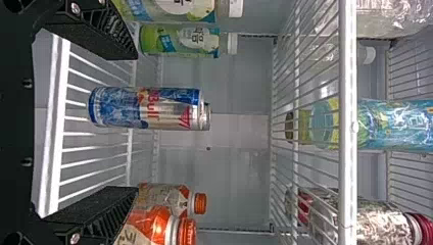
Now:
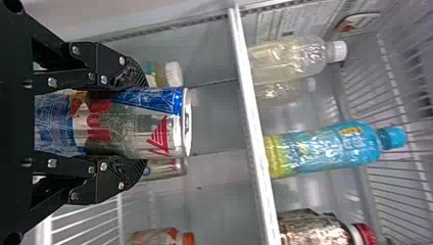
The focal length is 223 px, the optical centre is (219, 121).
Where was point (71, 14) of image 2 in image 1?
out of view
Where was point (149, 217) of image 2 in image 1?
[150, 170]
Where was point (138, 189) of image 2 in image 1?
[145, 138]
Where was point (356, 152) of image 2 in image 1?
out of view
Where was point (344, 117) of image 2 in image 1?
hidden
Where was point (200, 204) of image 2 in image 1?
[208, 165]
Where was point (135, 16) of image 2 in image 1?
out of view
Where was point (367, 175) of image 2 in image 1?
[388, 164]
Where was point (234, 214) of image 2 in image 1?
[242, 182]
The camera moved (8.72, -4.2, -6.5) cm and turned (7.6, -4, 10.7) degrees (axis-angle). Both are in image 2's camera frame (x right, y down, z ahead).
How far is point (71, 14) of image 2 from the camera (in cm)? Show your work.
Match in image 1: out of view, so can't triangulate
Depth ≈ 29.9 cm
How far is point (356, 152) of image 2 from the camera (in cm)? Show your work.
Match in image 1: out of view, so can't triangulate
Depth ≈ 29.5 cm
